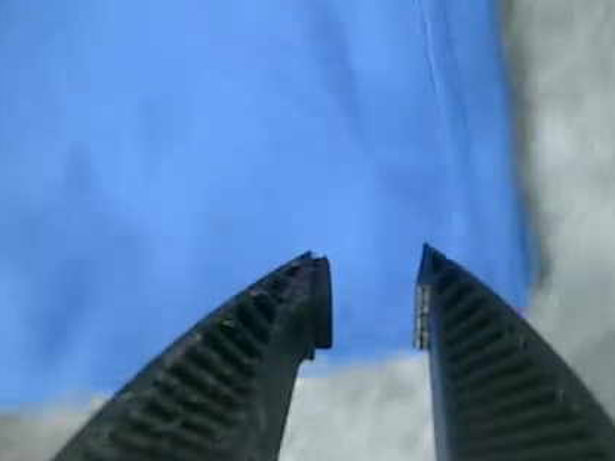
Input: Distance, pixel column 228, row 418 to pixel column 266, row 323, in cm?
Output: 2.3 centimeters
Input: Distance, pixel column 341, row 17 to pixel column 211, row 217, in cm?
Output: 6.7 centimeters
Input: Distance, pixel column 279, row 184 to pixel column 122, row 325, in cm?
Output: 6.8 centimeters
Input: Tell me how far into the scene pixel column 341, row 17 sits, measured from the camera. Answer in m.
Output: 0.173 meters
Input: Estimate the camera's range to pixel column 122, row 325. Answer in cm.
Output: 21.1 centimeters
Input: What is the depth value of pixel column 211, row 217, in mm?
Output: 196 millimeters
